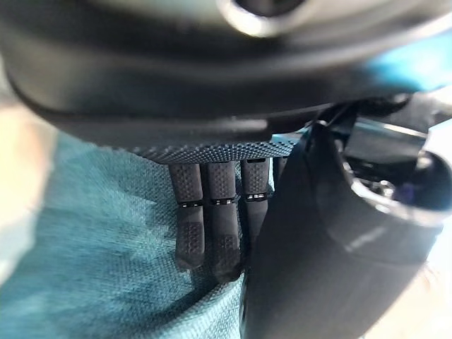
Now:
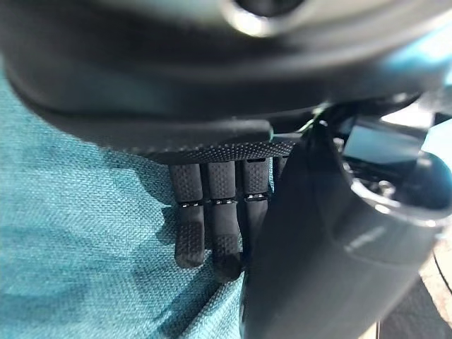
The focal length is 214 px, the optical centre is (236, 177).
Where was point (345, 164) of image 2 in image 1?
on the gripper
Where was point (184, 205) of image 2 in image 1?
moved
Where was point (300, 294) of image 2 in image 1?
on the gripper
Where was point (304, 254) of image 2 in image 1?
on the gripper
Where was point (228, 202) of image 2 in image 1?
moved
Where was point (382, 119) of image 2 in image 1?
moved
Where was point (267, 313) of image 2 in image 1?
on the gripper
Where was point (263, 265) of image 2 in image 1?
on the gripper
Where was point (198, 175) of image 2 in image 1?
moved
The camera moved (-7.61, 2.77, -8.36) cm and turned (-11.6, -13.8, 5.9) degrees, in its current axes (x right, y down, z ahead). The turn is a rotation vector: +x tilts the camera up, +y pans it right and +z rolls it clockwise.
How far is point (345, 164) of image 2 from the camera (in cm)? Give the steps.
In image 1: it moves with the camera, so can't triangulate
Estimated depth ≈ 4.9 cm
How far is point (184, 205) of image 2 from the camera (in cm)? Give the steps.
In image 1: it moved, so can't triangulate
Estimated depth ≈ 10.9 cm
